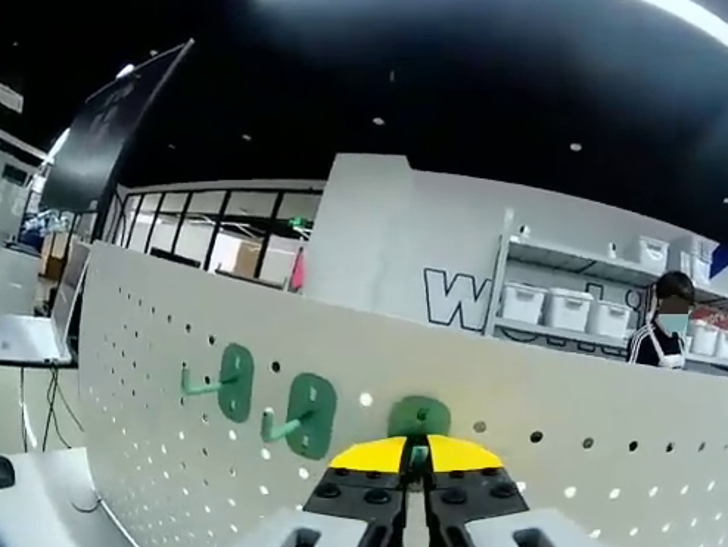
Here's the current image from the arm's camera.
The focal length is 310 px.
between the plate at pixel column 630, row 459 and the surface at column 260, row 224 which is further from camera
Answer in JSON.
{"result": "surface at column 260, row 224"}

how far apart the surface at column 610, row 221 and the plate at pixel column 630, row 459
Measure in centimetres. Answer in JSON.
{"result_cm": 307}

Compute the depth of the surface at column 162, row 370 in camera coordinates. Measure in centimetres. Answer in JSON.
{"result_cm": 18}

